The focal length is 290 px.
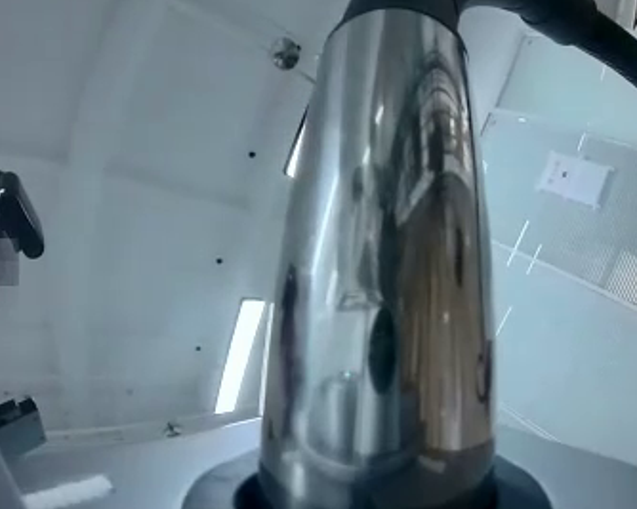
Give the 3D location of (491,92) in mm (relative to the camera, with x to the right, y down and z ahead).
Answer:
(1472, -1481, 2085)

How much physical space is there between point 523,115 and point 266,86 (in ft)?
7.36

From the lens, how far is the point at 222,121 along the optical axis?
2404 millimetres

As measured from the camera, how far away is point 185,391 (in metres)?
3.19

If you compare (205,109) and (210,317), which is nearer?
(205,109)

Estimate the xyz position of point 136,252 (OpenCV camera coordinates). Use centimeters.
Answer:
(-162.2, -2.3, 245.6)

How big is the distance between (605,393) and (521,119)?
2.20 meters

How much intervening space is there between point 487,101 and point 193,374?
4134 millimetres

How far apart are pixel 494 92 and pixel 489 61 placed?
0.39 meters

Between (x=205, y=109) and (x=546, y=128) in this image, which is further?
(x=205, y=109)

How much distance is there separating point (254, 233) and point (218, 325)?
1.08m

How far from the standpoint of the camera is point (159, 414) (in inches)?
121.74

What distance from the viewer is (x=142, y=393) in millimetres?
2895

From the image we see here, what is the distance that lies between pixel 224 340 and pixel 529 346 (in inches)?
118.74

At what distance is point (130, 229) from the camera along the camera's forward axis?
236.2 centimetres

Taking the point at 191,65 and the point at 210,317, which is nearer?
the point at 191,65

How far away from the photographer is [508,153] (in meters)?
1.95

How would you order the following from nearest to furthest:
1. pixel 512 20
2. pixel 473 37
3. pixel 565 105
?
pixel 565 105 → pixel 512 20 → pixel 473 37

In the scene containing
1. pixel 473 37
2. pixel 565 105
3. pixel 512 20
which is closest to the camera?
pixel 565 105

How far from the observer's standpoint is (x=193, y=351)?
10.082 feet

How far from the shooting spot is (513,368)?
169.3 cm

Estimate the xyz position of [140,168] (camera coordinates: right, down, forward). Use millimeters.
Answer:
(-1469, -689, 2221)

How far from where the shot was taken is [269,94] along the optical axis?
8.130ft
